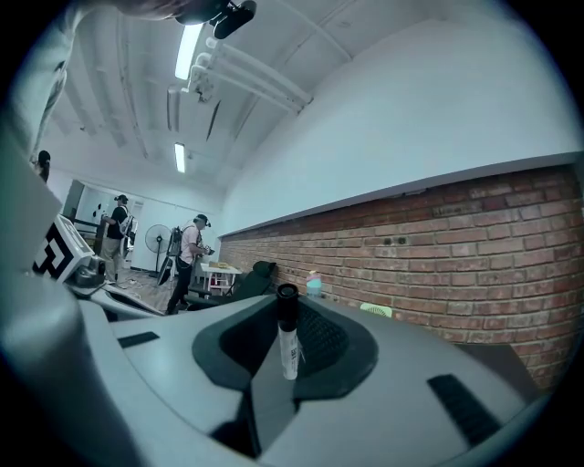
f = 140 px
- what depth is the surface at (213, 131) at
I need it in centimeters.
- 218.5 centimeters from the camera.
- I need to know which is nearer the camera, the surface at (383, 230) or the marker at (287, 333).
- The marker at (287, 333) is closer.
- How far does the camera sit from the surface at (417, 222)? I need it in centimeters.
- About 52.6 centimeters.
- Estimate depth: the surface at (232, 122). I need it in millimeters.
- It's about 1995 millimeters away.
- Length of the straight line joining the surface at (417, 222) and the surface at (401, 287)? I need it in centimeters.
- Approximately 32.4 centimeters.
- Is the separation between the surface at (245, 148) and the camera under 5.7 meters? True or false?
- true
